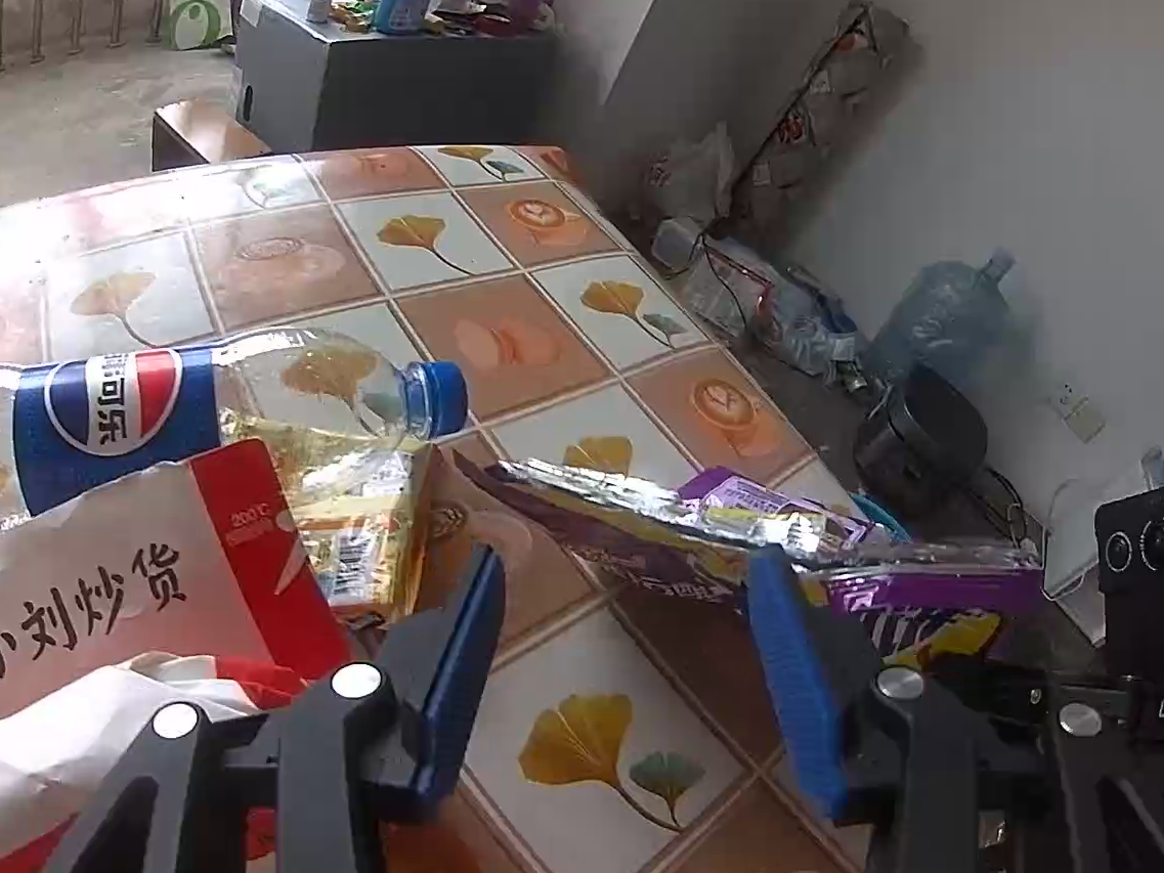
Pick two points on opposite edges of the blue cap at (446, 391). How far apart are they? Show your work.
Physical size ≈ 2.8 cm
Edges: (443, 360), (451, 433)
Size in pixels = √((451 - 443)² + (433 - 360)²) = 73 px
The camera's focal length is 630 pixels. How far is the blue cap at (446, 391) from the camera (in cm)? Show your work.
Depth = focal length · physical size / size in pixels = 630 · 2.8 / 73 = 24.2 cm
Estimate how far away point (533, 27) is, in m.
1.092
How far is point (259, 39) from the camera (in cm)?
82.4
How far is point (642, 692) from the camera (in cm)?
23.4
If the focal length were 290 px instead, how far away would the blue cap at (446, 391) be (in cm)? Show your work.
Depth = focal length · physical size / size in pixels = 290 · 2.8 / 73 = 11.1 cm
